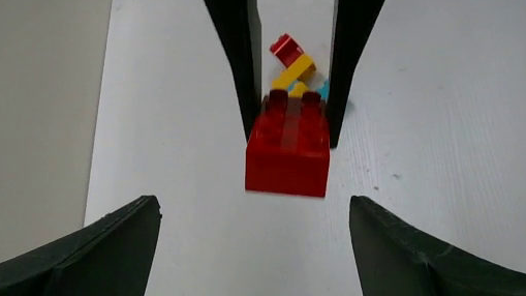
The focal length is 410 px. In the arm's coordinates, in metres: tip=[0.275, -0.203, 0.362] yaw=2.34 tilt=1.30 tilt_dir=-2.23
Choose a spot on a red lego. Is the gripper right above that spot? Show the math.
Red lego: at (287, 154)
Going straight down, the gripper lands at: (407, 279)
Error right in the picture ≈ 0.014 m, after correcting for the viewing angle (in raw pixels, the point is left of the landing spot)
Error up in the picture ≈ 0.019 m
Picture right, in the arm's axes = (cos(yaw), sin(yaw)) = (cos(2.34), sin(2.34)) = (-0.696, 0.718)
Picture up, in the arm's axes = (-sin(yaw), cos(yaw)) = (-0.718, -0.696)
Move = error right × picture right + error up × picture up = 0.014 × (-0.696, 0.718) + 0.019 × (-0.718, -0.696) = (-0.023, -0.003) m
Target = tip + move = (0.275, -0.203) + (-0.023, -0.003) = (0.252, -0.206) m
Distance to move = √((-0.023)² + (-0.003)²) = 0.023 m
Lined up (within 0.02 m)? 0.023 ≥ 0.02, so no
